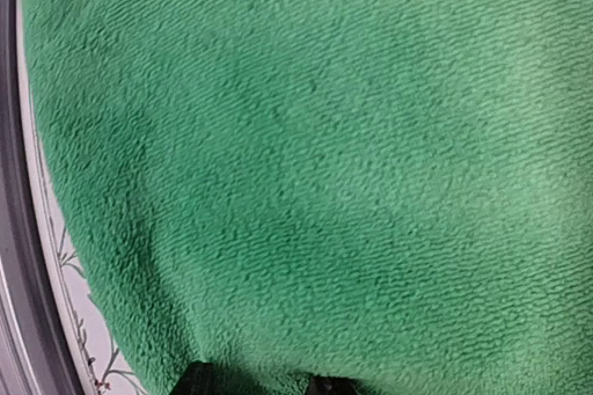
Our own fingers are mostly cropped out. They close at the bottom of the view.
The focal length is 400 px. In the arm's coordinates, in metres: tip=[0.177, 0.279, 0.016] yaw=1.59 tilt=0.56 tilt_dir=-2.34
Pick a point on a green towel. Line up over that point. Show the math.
Green towel: at (331, 118)
Spot straight below the gripper: (260, 376)
Error right in the picture: about 0.019 m
Error up in the picture: about 0.065 m
Picture right, in the arm's axes = (cos(yaw), sin(yaw)) = (cos(1.59), sin(1.59)) = (-0.019, 1.000)
Picture up, in the arm's axes = (-sin(yaw), cos(yaw)) = (-1.000, -0.019)
Move = error right * picture right + error up * picture up = 0.019 * (-0.019, 1.000) + 0.065 * (-1.000, -0.019) = (-0.065, 0.018) m
Goal = tip + move = (0.177, 0.279) + (-0.065, 0.018) = (0.112, 0.297) m
Length of the move = sqrt((-0.065)^2 + 0.018^2) = 0.067 m
Already lined up (within 0.02 m)? 0.067 >= 0.02, so no
